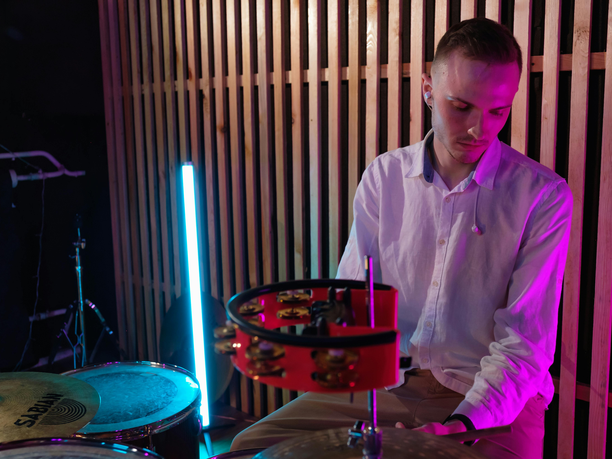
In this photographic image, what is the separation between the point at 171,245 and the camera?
329 cm

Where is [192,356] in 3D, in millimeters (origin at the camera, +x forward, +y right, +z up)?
(2946, -608, -677)

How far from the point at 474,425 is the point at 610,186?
0.94m

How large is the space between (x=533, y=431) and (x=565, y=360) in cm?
54

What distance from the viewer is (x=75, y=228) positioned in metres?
3.52

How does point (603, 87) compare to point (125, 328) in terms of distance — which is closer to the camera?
point (603, 87)

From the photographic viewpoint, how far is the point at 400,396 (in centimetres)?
155

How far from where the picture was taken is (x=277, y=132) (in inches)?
101

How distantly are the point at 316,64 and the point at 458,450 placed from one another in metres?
1.87

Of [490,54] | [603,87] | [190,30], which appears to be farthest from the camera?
[190,30]

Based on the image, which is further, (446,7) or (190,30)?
(190,30)

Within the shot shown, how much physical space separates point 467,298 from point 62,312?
2.83m

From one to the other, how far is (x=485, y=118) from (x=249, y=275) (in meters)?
1.71

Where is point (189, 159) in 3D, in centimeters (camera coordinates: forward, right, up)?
(306, -64, 39)

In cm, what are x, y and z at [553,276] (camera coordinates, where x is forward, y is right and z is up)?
(145, 66, -12)

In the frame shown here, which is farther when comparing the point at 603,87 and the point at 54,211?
the point at 54,211

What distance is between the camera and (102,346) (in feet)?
12.4

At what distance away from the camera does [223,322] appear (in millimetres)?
2919

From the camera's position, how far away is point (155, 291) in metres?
3.40

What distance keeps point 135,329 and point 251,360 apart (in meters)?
3.22

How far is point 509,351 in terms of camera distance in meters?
1.38

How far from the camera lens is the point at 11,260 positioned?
3264 mm

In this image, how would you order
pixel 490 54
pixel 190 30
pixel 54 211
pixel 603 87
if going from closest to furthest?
pixel 490 54, pixel 603 87, pixel 190 30, pixel 54 211
